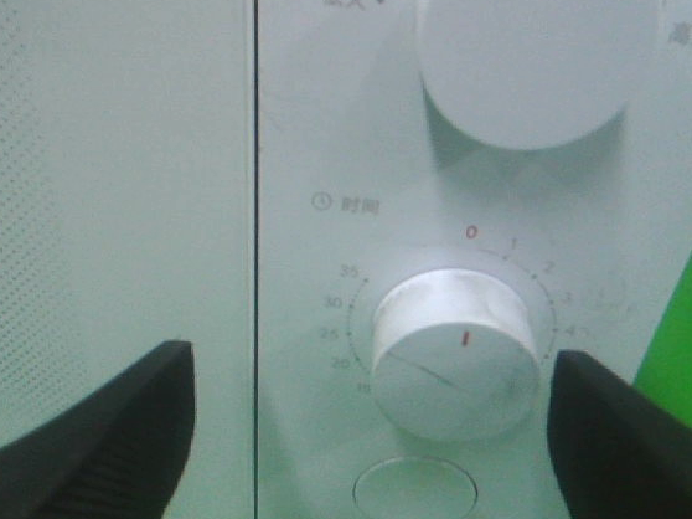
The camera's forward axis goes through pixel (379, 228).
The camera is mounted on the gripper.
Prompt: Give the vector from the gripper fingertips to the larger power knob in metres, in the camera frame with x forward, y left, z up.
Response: -0.024, -0.024, 0.060

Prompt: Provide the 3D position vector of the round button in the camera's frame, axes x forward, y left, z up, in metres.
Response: 0.178, -0.010, -0.077

